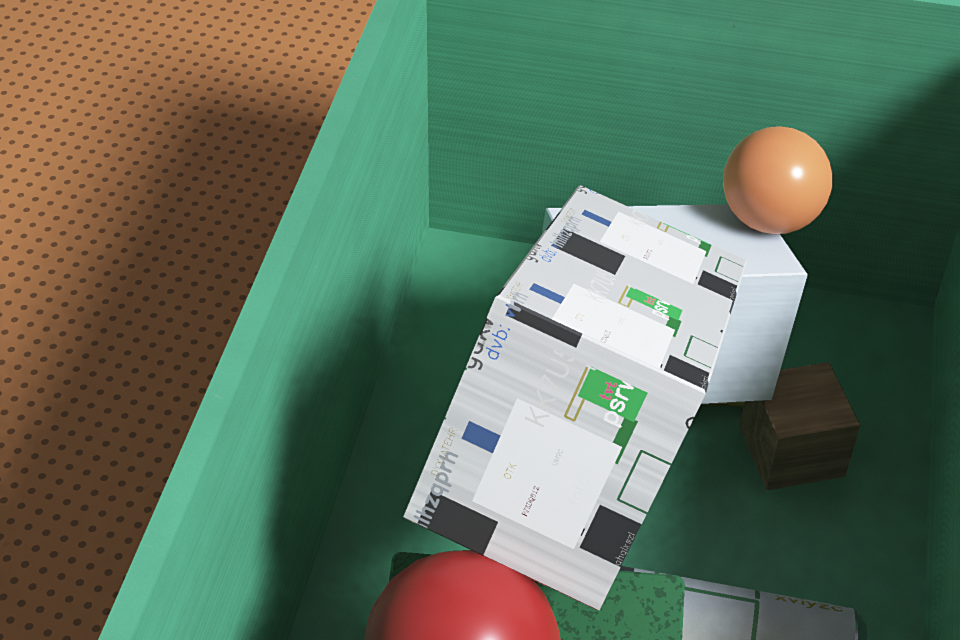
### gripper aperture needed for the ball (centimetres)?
4.2 cm

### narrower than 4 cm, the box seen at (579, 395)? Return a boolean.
false

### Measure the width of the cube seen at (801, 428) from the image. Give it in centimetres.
4.9 cm

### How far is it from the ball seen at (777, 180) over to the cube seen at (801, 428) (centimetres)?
10.7 cm

